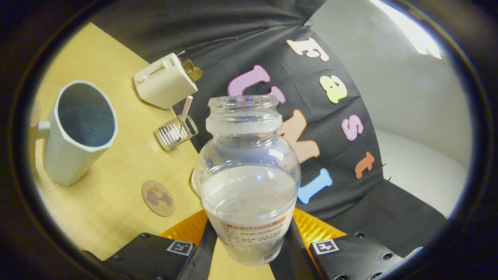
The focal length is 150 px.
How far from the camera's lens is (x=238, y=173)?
77 millimetres

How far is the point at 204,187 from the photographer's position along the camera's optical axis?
3.17 inches

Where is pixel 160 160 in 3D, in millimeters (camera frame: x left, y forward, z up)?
(209, 312, -53)

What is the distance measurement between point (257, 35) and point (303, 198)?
4.368 feet

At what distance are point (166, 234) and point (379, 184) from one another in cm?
147.0

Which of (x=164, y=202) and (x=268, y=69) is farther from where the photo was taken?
(x=268, y=69)

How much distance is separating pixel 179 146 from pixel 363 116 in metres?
1.343

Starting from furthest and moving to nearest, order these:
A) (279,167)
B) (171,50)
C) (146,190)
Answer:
(171,50) → (146,190) → (279,167)

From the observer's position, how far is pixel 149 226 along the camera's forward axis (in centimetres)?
14.3

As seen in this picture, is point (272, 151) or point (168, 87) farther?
point (168, 87)

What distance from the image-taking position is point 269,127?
7.7cm

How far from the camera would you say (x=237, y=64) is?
0.842 metres

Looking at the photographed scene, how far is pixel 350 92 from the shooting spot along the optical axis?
3.289 feet

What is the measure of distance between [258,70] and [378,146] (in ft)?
4.186

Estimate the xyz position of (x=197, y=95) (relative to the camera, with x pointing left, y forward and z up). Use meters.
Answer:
(0.291, 0.795, 0.289)

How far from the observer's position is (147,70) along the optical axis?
333mm

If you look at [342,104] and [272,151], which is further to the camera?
[342,104]

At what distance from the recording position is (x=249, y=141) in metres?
0.080

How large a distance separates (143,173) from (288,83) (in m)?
0.938

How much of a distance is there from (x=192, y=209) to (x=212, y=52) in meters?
1.000

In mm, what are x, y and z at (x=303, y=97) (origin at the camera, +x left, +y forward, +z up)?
(-348, 901, 313)

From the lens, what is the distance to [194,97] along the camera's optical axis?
2.596ft

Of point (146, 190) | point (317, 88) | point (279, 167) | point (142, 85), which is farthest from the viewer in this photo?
point (317, 88)
